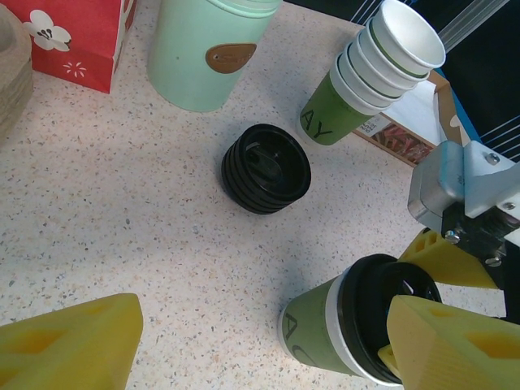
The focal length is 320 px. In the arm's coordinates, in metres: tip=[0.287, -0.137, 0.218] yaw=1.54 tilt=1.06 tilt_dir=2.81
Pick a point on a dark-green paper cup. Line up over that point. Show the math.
Dark-green paper cup: pixel (325, 333)
Spot straight below the gripper: (148, 348)
Error right in the image ≈ 0.110 m
Error up in the image ≈ 0.009 m
Image right, in the arm's axes = (cos(yaw), sin(yaw)) = (cos(1.54), sin(1.54)) = (0.031, 1.000)
Image up, in the arm's axes = (-sin(yaw), cos(yaw)) = (-1.000, 0.031)
Move = error right × image right + error up × image up = 0.110 × (0.031, 1.000) + 0.009 × (-1.000, 0.031) = (-0.006, 0.110) m
New position = tip + move = (0.287, -0.137) + (-0.006, 0.110) = (0.281, -0.027) m
Distance to move = √((-0.006)² + 0.110²) = 0.110 m
Lined up before moving (within 0.02 m)? 0.110 ≥ 0.02, so no
